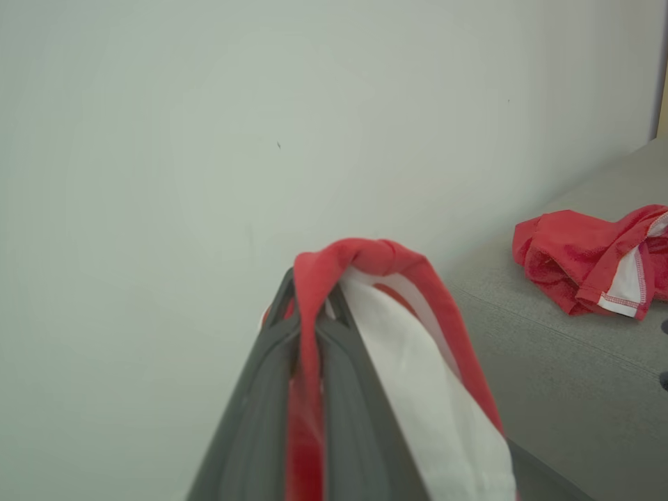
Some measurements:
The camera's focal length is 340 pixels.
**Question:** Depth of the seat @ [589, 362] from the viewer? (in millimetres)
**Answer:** 404 millimetres.

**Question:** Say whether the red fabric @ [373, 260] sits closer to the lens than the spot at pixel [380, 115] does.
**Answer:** Yes.

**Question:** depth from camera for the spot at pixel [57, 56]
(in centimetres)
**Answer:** 32.4 centimetres.

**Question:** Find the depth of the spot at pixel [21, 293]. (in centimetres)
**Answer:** 34.8 centimetres.

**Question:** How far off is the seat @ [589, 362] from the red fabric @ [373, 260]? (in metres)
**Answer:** 0.423 metres.

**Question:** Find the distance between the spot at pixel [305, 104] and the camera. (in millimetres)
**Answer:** 495 millimetres.

